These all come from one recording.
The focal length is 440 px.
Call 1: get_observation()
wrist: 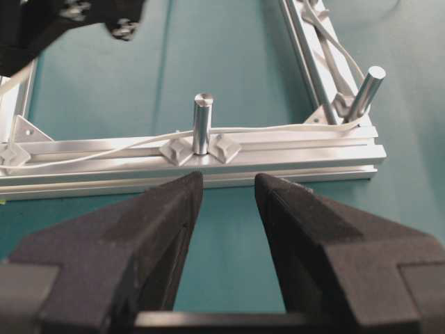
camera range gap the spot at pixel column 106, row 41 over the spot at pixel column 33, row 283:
14.2 in
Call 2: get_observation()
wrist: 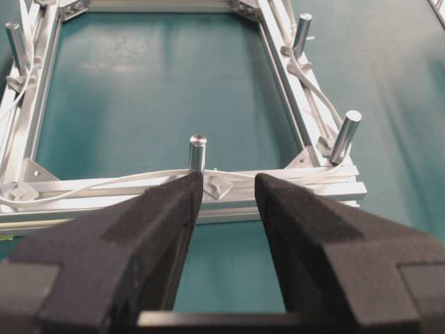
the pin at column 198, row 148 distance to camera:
12.2 in
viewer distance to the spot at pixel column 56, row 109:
17.3 in
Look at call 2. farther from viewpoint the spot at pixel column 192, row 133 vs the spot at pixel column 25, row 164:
the spot at pixel column 192, row 133
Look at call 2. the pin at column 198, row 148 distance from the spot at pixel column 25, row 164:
6.0 in
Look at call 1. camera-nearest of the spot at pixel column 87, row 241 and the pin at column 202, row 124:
the spot at pixel column 87, row 241
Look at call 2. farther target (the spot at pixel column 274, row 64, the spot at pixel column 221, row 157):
the spot at pixel column 274, row 64
